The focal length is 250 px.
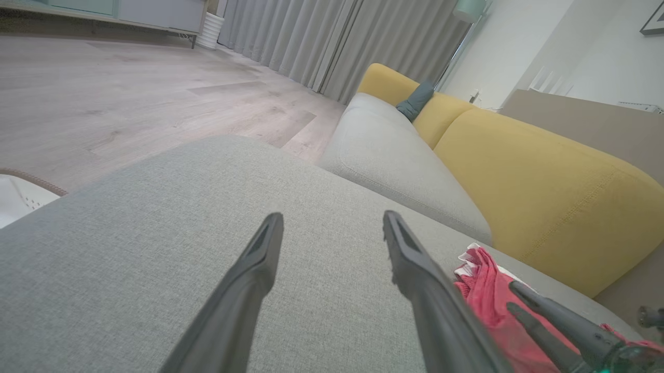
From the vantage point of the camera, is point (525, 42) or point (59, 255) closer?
point (59, 255)

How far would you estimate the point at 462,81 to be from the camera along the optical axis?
8.496ft

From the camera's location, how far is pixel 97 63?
1345mm

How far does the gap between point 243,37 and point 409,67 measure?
2.316 m

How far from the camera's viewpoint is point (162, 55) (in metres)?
1.954

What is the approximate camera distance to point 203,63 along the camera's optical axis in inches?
89.04

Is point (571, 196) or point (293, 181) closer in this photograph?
point (293, 181)

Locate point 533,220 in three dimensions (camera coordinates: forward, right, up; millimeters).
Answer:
(701, 569, -63)

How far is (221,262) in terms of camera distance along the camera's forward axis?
235 millimetres

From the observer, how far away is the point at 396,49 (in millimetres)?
3322

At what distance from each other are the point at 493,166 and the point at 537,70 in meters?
1.155

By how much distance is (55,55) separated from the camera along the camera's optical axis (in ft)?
3.994

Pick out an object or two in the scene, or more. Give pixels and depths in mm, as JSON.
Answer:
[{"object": "mustard-yellow sofa backrest", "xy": [540, 182], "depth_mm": 736}, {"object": "small teal pillow", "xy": [415, 101], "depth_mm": 2350}]

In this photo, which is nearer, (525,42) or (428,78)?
(525,42)

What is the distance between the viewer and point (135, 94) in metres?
1.244

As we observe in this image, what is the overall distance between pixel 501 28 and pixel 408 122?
1.327 m

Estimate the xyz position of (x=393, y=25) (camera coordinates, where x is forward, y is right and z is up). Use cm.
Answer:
(320.5, 79.5, 222.8)

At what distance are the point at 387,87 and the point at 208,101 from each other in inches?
72.85
